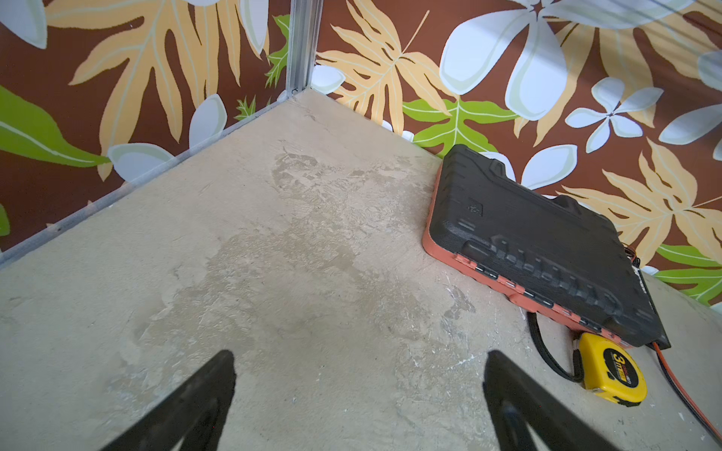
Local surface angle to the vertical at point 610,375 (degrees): 83
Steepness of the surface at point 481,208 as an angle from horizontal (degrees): 2
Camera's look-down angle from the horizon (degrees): 48
